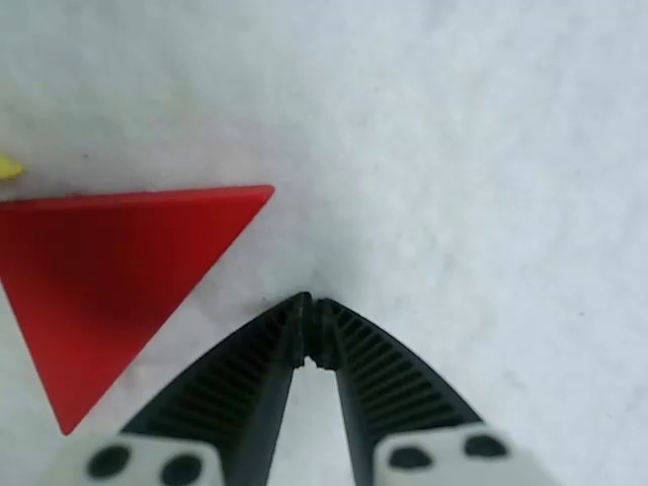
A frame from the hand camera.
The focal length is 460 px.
Depth reading at the spot at (470, 216)? 105mm
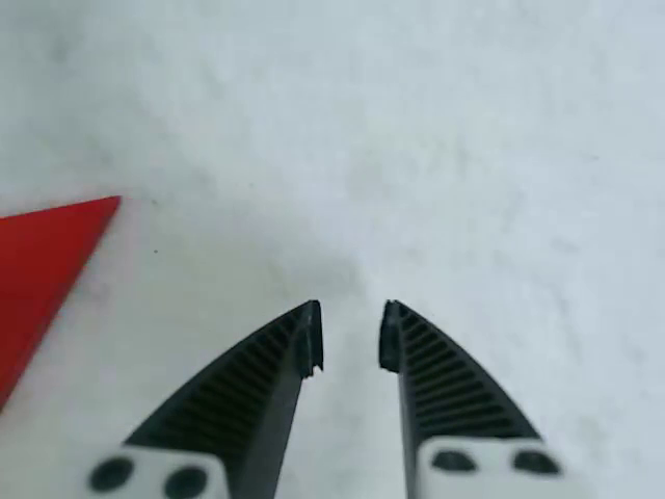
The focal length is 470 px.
Depth reading at the spot at (7, 424)? 161mm
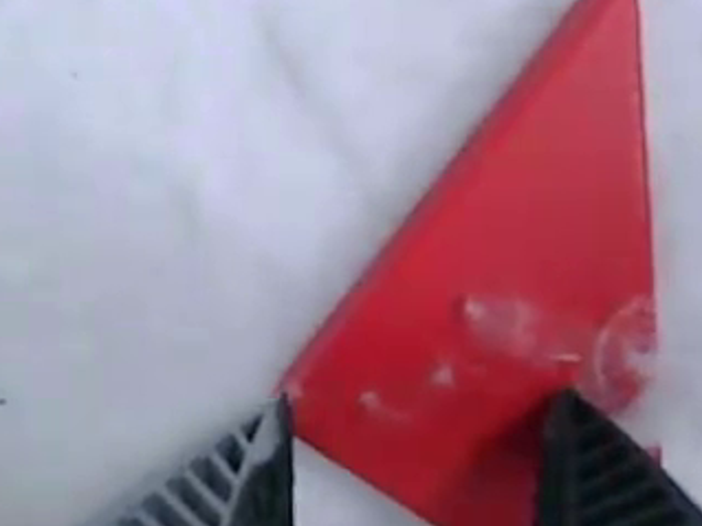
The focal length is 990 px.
Depth reading at the red triangle near (527, 260)? 113mm
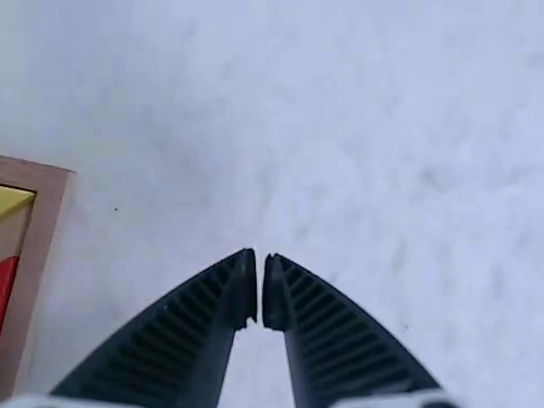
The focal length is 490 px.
Depth reading at the white table near (409, 94)? 190mm
